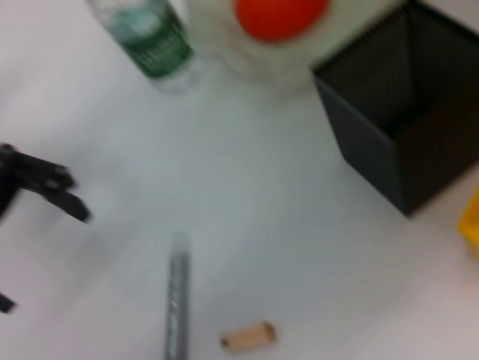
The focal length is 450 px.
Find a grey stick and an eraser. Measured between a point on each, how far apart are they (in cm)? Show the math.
Grey stick: at (177, 304), depth ≈ 33.3 cm
Eraser: at (248, 336), depth ≈ 30.5 cm
Difference across the image ≈ 5.4 cm
Depth difference = 33.3 − 30.5 = 2.8 cm
Total distance = √(difference across the image² + depth difference²) = √(5.4² + 2.8²) = 6.1 cm
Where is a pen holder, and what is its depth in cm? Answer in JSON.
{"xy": [404, 143], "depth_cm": 23.1}
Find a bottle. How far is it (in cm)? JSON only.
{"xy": [153, 41], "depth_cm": 38.8}
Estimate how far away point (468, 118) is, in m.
0.250
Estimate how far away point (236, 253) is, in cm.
33.8
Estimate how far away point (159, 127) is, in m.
0.427
